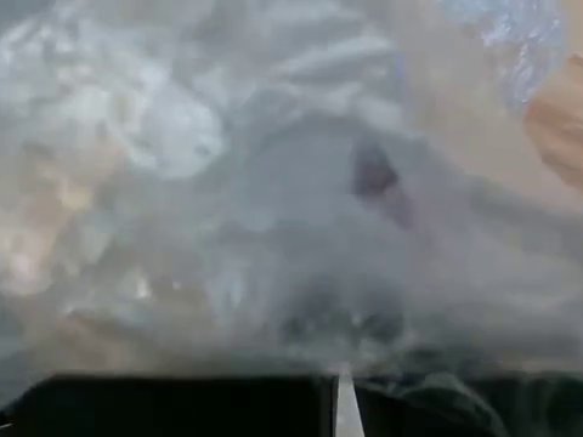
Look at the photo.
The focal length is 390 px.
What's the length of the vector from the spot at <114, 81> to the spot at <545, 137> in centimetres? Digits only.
23.4
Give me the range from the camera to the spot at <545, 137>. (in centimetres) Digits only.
18.3
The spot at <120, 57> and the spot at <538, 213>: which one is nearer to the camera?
spot at <538, 213>
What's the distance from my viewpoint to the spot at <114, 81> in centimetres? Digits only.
23.2
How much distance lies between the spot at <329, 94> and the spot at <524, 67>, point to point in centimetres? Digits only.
9.9
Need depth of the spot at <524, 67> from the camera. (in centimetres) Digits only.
19.2
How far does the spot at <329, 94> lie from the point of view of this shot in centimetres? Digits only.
21.3
